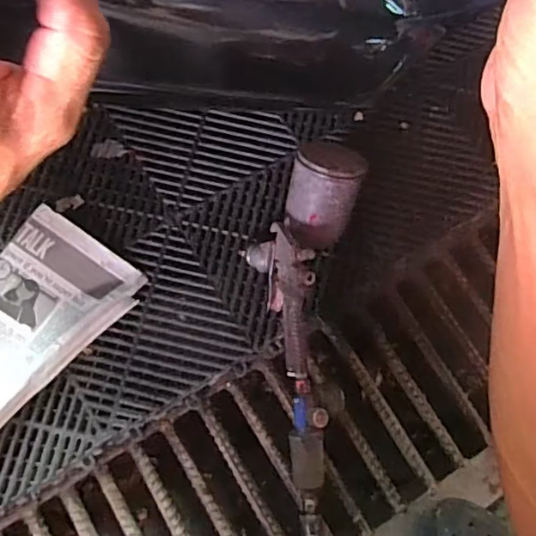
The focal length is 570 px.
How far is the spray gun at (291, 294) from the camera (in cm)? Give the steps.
Opposite edges: (343, 146), (295, 484)
Physical size ≈ 39.0 cm
Size in the image = √((343 - 295)² + (484 - 146)²) = 341 px
Depth = focal length × physical size / size in the image = 570 × 39.0 / 341 = 65.2 cm
